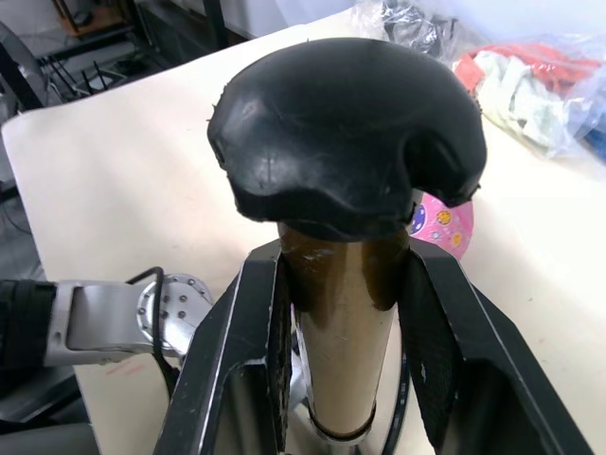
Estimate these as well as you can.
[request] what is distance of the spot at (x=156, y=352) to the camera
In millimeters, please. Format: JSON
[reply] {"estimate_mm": 258}
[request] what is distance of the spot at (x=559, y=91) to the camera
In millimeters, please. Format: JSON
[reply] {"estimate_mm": 487}
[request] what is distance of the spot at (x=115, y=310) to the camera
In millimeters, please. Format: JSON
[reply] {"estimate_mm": 264}
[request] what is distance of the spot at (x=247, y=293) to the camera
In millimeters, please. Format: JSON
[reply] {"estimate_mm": 68}
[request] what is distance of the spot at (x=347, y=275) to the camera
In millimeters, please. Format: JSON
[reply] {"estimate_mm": 74}
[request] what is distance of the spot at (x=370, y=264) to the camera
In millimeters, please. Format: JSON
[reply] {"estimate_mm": 74}
